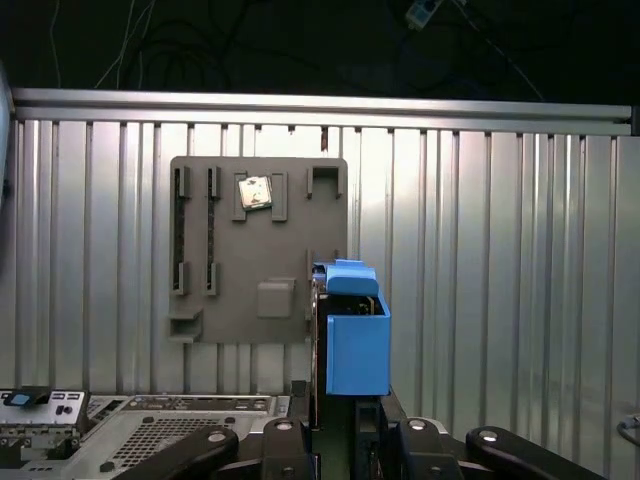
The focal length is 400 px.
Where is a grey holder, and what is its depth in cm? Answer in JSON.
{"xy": [241, 262], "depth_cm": 46.3}
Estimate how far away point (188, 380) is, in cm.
47.4
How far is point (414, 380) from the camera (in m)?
0.477
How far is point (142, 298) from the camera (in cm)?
46.8
